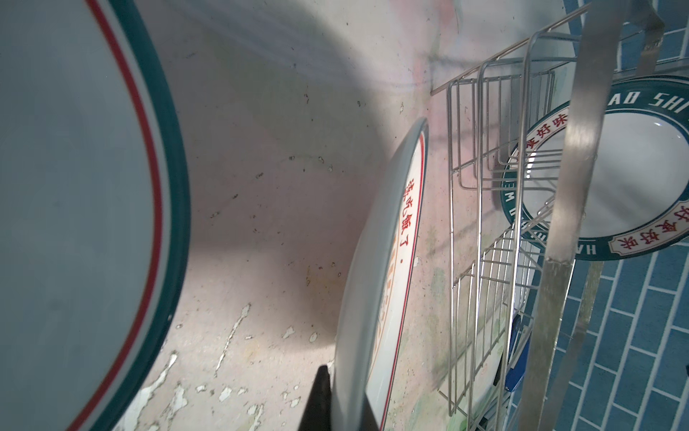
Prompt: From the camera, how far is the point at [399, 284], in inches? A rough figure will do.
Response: 7 in

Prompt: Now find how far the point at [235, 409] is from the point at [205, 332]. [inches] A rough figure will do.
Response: 2 in

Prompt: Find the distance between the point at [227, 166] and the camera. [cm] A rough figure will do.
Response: 12 cm

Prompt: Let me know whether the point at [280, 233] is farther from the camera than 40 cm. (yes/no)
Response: no

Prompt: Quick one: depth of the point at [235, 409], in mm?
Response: 152 mm

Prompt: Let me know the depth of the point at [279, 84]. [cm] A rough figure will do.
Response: 13 cm

